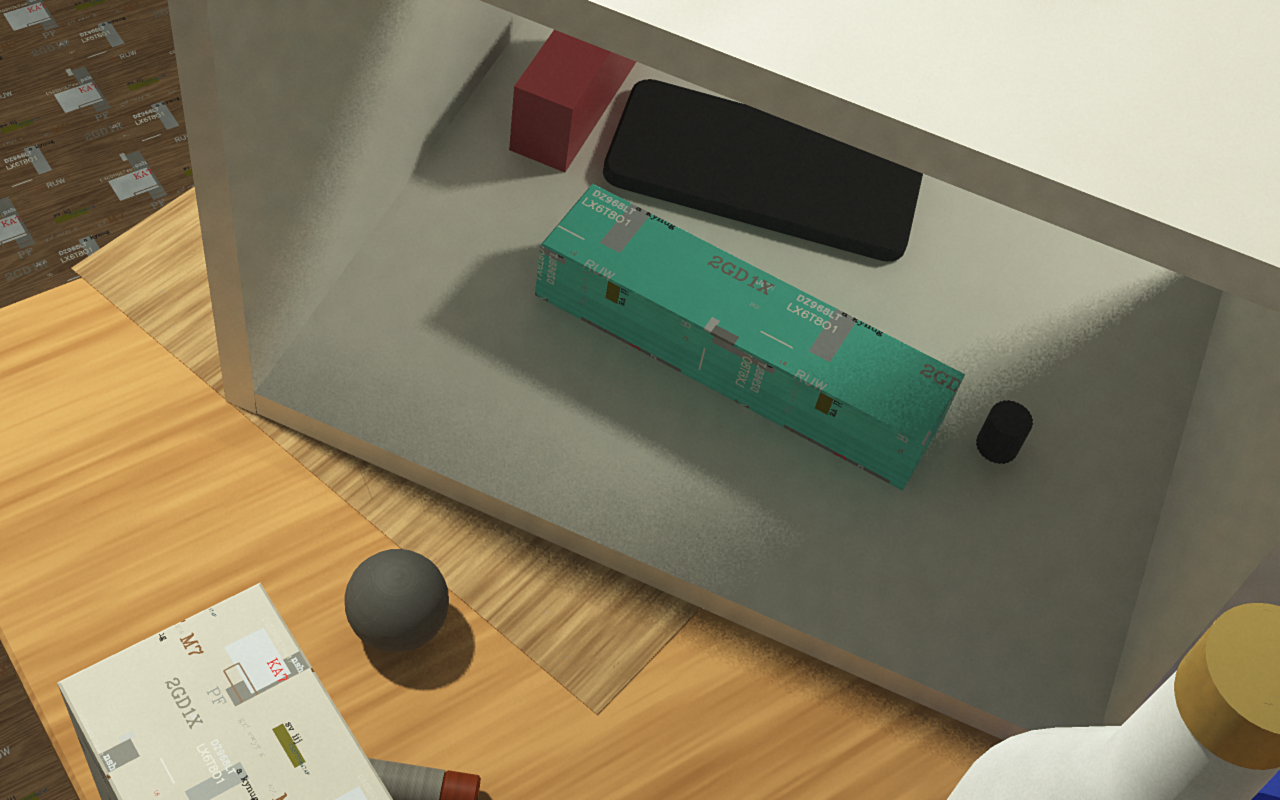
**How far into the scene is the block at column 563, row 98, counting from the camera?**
Roughly 752 mm from the viewpoint.

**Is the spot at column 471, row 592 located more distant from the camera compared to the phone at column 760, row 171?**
No.

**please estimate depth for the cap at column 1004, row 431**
It's about 698 mm away.

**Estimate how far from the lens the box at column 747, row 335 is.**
Estimated at 693 mm.

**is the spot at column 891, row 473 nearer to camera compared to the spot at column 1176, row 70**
No.

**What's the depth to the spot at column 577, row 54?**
Its depth is about 769 mm.

